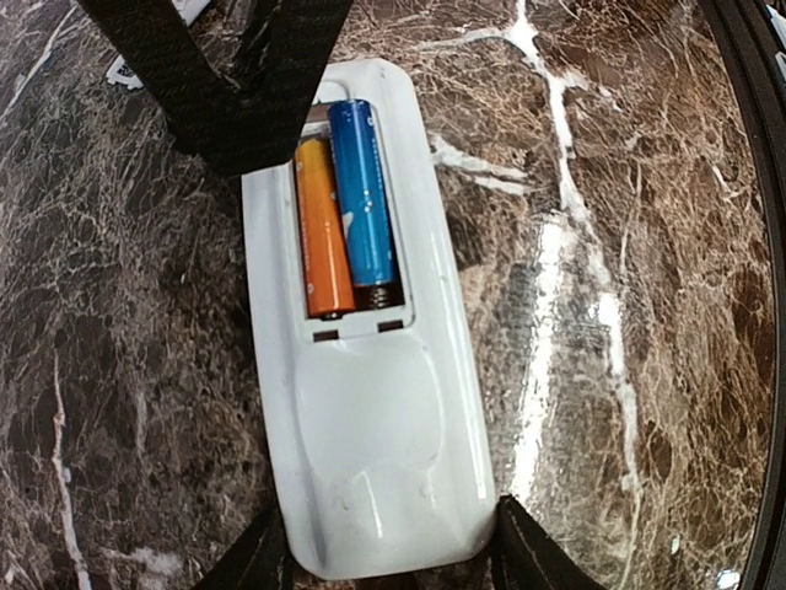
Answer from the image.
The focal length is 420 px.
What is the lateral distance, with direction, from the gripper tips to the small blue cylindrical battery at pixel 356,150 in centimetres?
left by 0.9 cm
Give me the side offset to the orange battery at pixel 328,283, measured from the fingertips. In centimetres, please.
left by 1.4 cm
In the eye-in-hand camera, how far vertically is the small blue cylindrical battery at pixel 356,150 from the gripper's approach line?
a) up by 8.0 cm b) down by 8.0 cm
a
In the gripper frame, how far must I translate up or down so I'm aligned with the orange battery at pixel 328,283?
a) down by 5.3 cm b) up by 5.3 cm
b
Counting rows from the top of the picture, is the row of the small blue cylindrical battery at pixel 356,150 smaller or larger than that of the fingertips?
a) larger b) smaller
b
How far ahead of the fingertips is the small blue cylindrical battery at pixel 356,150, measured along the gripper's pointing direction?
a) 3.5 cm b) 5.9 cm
a
